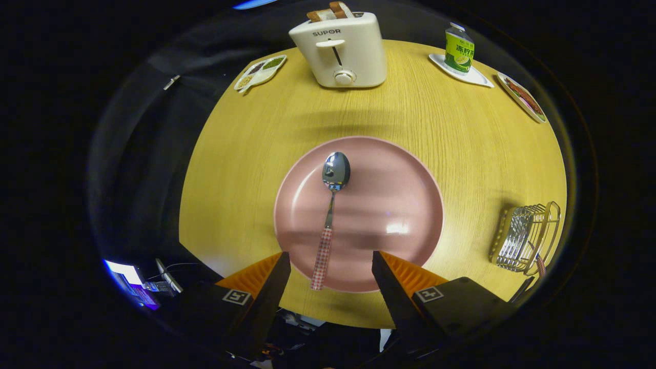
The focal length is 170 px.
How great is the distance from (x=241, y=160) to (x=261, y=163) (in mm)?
56

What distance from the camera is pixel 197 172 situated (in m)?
0.327

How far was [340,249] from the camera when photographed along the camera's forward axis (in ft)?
0.647

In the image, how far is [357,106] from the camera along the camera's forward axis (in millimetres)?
233

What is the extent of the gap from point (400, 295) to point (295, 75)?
0.457 metres

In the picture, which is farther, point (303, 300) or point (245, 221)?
point (245, 221)

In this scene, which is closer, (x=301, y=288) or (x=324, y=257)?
(x=324, y=257)

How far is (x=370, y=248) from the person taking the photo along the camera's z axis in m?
0.188

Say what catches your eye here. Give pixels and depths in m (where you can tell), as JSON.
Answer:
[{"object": "pink plate", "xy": [389, 215], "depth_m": 0.190}, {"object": "wire cutlery holder", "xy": [526, 237]}, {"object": "spoon", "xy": [330, 215], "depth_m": 0.205}]

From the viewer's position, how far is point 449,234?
0.168 meters

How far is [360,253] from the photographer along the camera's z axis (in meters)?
0.190

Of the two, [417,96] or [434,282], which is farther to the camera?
[417,96]

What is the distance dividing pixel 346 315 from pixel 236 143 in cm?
40.9

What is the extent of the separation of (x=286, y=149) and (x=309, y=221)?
0.441 ft

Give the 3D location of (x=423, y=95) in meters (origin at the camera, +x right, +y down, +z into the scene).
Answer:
(0.152, -0.184, 0.206)

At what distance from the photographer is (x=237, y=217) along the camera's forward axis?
0.850 feet

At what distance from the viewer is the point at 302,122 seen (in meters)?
0.255

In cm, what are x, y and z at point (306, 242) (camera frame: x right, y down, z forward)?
(-3.3, 7.7, 20.8)
